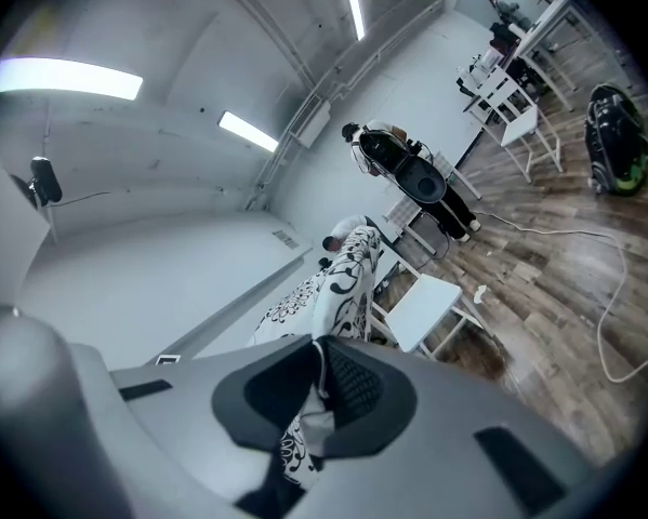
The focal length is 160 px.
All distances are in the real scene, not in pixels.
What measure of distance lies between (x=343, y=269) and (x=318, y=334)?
5.0 centimetres

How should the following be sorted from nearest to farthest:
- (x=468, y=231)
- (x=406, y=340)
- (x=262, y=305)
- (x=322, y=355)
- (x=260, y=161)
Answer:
(x=322, y=355)
(x=406, y=340)
(x=468, y=231)
(x=262, y=305)
(x=260, y=161)

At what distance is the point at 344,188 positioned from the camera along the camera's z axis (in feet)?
9.48

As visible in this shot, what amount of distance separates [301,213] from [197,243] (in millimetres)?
2102

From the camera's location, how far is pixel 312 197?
3154 mm

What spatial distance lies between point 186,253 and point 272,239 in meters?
1.41

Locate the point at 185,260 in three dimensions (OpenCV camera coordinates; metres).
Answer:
(-1.446, 0.007, 1.422)

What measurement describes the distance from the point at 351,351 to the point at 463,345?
1.11 metres

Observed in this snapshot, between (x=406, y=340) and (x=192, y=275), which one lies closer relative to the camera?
(x=406, y=340)

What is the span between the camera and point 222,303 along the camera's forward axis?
1379 millimetres

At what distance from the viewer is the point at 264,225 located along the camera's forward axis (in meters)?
2.94

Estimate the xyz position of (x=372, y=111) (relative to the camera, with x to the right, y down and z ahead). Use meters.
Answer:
(0.845, -2.602, 2.230)

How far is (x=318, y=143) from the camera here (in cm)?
274.5

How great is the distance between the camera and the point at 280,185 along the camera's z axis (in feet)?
10.70

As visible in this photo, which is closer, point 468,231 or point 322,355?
point 322,355

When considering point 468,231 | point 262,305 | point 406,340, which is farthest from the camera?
point 262,305

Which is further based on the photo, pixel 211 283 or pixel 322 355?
pixel 211 283

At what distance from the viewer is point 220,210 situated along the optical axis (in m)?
2.38

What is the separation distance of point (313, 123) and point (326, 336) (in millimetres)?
3213

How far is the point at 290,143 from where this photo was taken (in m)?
2.55

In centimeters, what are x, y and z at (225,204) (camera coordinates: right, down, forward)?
(-163.1, -90.2, 241.1)

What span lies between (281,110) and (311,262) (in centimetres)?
270.7

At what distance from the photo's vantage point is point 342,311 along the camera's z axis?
0.11m
